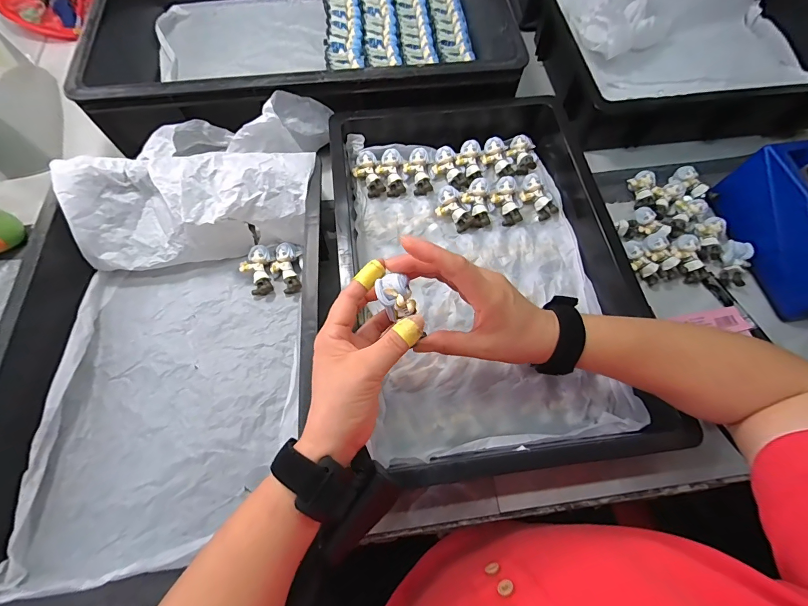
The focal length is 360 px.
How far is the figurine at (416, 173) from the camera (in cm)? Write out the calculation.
Endpoints: (414, 148), (420, 195)
Actual size ≈ 6.6 cm
Size in pixels = √((420 - 414)² + (195 - 148)²) = 47 px
Depth = focal length × actual size / size in pixels = 360 × 6.6 / 47 = 50.6 cm
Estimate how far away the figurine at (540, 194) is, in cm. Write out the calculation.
Endpoints: (524, 176), (551, 216)
Actual size ≈ 6.5 cm
Size in pixels = √((551 - 524)² + (216 - 176)²) = 48 px
Depth = focal length × actual size / size in pixels = 360 × 6.5 / 48 = 48.8 cm
